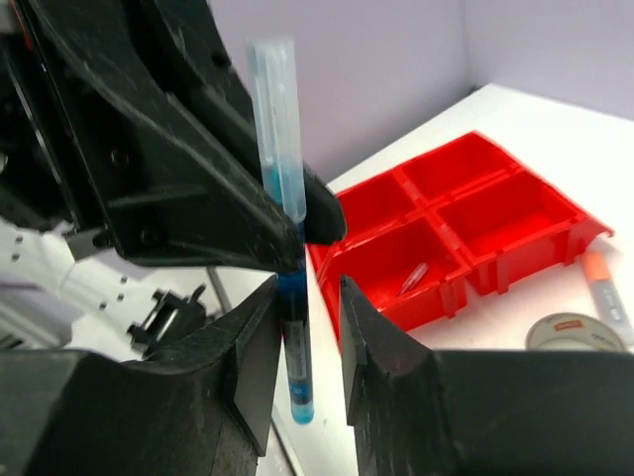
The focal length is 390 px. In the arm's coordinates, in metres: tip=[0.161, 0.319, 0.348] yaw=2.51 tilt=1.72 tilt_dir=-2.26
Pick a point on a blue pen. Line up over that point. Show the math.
Blue pen: at (271, 59)
Where the gripper would land: (310, 285)
Gap right in the image ~ 0.022 m, after correcting for the viewing angle (in raw pixels, the point is left of the landing spot)
Gap up in the image ~ -0.003 m
Image right, in the arm's axes = (cos(yaw), sin(yaw)) = (cos(2.51), sin(2.51)) = (-0.807, 0.590)
Image up, in the arm's axes = (-sin(yaw), cos(yaw)) = (-0.590, -0.807)
Move = gap right * image right + gap up * image up = 0.022 * (-0.807, 0.590) + (-0.003) * (-0.590, -0.807) = (-0.016, 0.015) m
Goal = tip + move = (0.161, 0.319) + (-0.016, 0.015) = (0.145, 0.334) m
Distance to move = sqrt((-0.016)**2 + 0.015**2) = 0.022 m
Lined up already (within 0.02 m)? 0.022 >= 0.02, so no
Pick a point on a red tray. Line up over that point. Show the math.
Red tray: at (463, 210)
Where the gripper would land: (310, 285)
Gap right in the image ~ 0.106 m
Gap up in the image ~ 0.321 m
Image right, in the arm's axes = (cos(yaw), sin(yaw)) = (cos(2.51), sin(2.51)) = (-0.807, 0.590)
Image up, in the arm's axes = (-sin(yaw), cos(yaw)) = (-0.590, -0.807)
Move = gap right * image right + gap up * image up = 0.106 * (-0.807, 0.590) + 0.321 * (-0.590, -0.807) = (-0.275, -0.197) m
Goal = tip + move = (0.161, 0.319) + (-0.275, -0.197) = (-0.114, 0.122) m
Distance to move = sqrt((-0.275)**2 + (-0.197)**2) = 0.338 m
Lined up already (within 0.02 m)? 0.338 >= 0.02, so no
